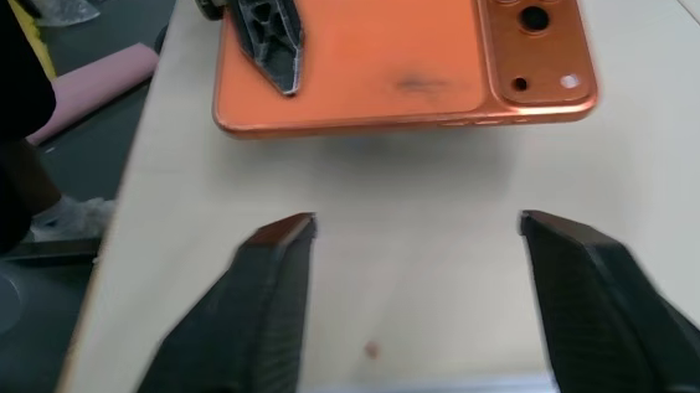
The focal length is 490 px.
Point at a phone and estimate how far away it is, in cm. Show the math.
Location: (480, 50)
Edge pixels: (218, 65), (586, 44)
Size in pixels = sqrt((586 - 218)**2 + (65 - 44)**2) = 369 px
Real size ~ 15.7 cm
Depth = focal length * real size / size in pixels = 490 * 15.7 / 369 = 20.8 cm
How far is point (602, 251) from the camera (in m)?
0.075
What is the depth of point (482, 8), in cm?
21.5
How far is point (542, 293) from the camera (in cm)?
9.3
